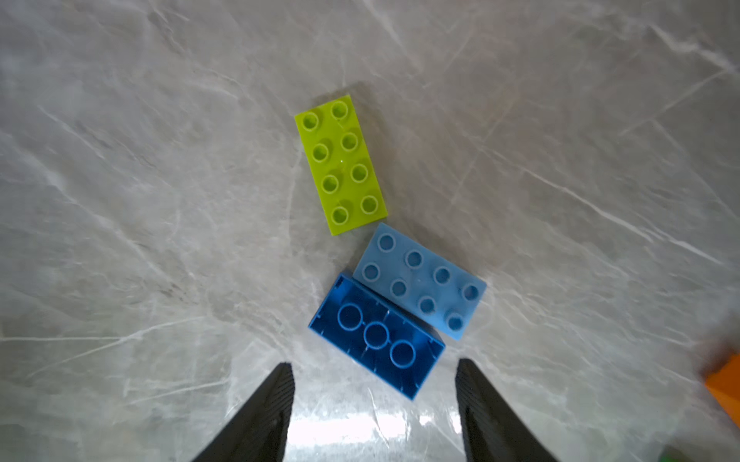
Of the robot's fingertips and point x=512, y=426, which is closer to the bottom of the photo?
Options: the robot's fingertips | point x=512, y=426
point x=512, y=426
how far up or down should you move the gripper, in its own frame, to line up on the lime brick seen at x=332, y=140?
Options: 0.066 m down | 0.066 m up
0.066 m up
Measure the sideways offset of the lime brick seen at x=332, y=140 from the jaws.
0.020 m left
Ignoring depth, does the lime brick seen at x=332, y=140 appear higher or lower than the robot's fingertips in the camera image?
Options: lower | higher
higher
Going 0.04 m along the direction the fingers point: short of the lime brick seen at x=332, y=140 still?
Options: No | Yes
Yes
